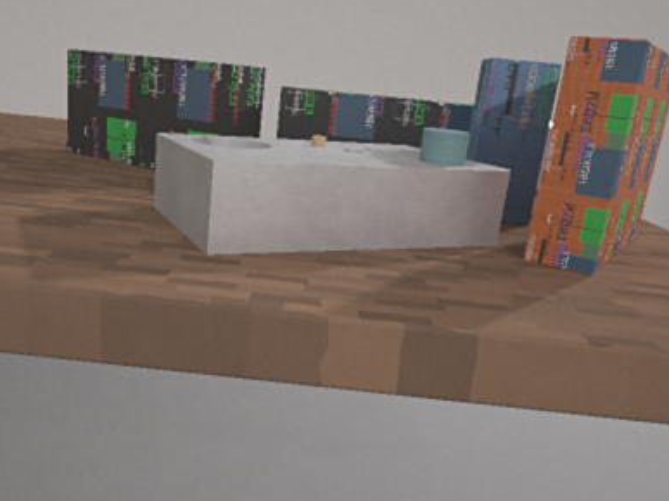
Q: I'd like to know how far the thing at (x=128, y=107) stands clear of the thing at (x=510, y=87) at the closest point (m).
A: Roughly 0.16 metres
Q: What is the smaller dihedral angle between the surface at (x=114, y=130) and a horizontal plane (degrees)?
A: Roughly 90 deg
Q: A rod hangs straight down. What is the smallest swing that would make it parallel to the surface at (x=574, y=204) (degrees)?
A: Roughly 0 deg
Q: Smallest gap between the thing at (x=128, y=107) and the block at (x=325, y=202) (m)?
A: Roughly 0.07 metres
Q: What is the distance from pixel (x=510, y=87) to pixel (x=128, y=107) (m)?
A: Roughly 0.29 metres
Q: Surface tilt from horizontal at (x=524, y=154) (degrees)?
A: Roughly 90 deg
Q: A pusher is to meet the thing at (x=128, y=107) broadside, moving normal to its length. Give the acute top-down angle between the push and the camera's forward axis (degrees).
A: Roughly 26 deg
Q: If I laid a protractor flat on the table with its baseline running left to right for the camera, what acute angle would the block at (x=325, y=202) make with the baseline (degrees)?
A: Roughly 29 deg
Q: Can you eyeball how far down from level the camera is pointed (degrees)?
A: Roughly 15 deg
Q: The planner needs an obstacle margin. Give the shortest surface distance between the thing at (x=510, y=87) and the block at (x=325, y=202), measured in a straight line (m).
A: Roughly 0.03 metres
